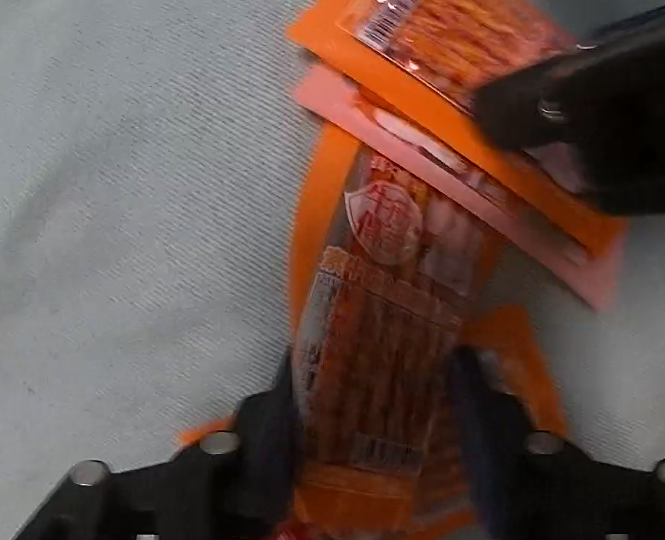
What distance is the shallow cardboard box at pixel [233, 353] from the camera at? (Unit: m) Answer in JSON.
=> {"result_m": null}
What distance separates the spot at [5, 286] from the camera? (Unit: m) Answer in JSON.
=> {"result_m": 0.115}
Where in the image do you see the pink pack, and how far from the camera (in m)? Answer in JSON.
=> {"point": [462, 195], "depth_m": 0.107}
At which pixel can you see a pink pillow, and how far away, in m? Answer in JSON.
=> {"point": null, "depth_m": null}
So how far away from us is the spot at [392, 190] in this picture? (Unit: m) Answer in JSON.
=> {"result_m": 0.105}
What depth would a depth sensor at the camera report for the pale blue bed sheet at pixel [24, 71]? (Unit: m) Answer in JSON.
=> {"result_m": 0.111}
